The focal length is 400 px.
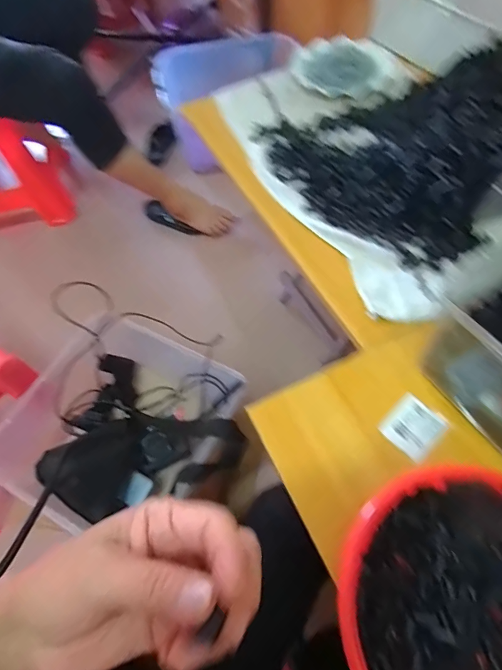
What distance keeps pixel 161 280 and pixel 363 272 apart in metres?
0.848

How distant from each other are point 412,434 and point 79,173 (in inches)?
55.07

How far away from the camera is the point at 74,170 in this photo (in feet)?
4.494

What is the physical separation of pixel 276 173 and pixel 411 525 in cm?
52.7

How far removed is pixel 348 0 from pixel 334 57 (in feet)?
2.931

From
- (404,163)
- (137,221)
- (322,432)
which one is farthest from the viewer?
(137,221)

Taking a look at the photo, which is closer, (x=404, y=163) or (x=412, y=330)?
(x=412, y=330)

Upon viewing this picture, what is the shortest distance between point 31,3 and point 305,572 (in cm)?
143.4

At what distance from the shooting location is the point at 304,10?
1.370 meters

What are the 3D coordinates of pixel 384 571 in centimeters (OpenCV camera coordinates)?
(12.1, 21.4, 36.0)

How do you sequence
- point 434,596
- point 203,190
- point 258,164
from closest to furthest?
point 434,596, point 258,164, point 203,190

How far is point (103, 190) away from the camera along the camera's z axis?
1.464m

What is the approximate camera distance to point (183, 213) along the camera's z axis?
47.97 inches

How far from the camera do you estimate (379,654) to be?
33.2cm

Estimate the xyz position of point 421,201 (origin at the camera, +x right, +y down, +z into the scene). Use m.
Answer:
(0.234, -0.183, 0.548)

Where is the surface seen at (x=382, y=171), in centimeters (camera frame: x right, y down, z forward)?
(19.1, -23.7, 57.9)

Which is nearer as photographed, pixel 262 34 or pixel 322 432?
pixel 322 432

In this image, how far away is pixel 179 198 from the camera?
1.189 metres

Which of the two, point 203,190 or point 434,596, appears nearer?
point 434,596

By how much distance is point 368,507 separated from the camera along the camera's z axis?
1.228 ft

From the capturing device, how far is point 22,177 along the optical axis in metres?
1.232

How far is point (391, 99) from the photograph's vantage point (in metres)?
0.700

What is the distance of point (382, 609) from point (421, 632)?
3.2 centimetres
